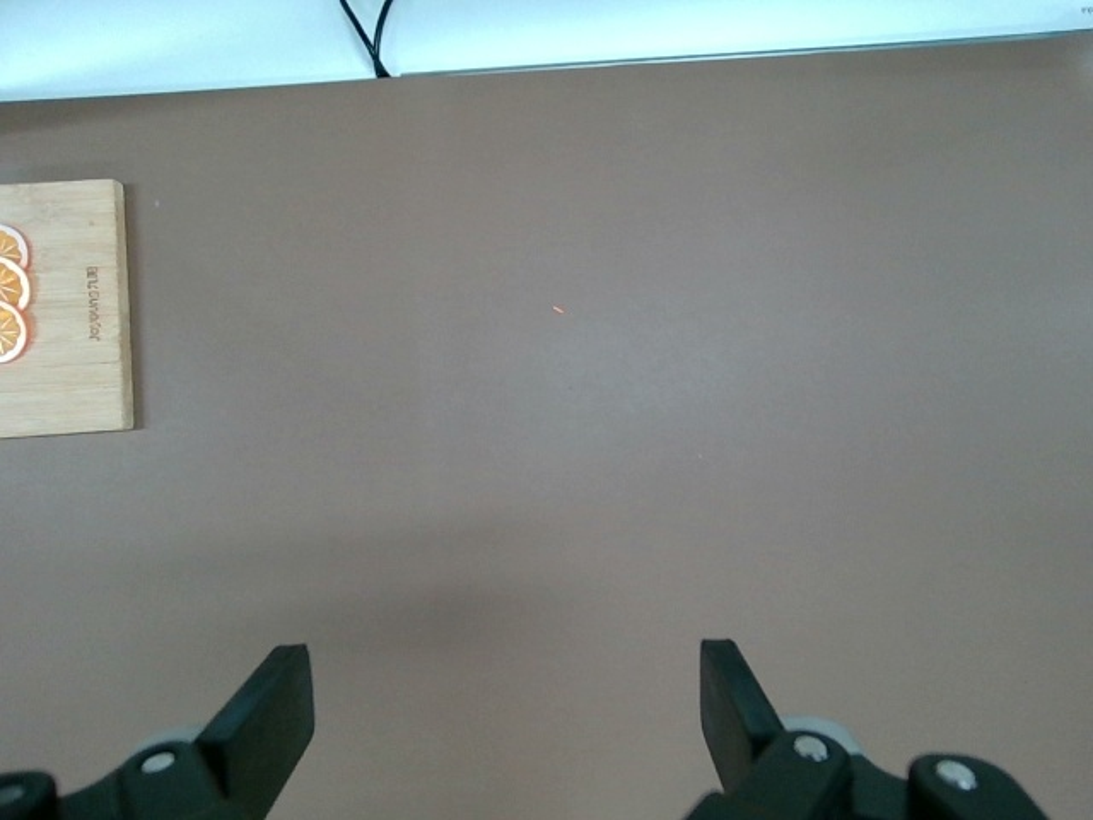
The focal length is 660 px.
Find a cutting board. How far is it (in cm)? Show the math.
Pixel: (65, 383)
Endpoints: (66, 181), (66, 433)
Apparent size = 433 - 181 = 252 px
Real size ~ 23.6 cm
Distance = focal length * real size / apparent size = 660 * 23.6 / 252 = 61.8 cm
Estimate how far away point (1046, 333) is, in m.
0.640
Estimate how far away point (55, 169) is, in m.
0.636
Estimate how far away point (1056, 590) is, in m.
0.633
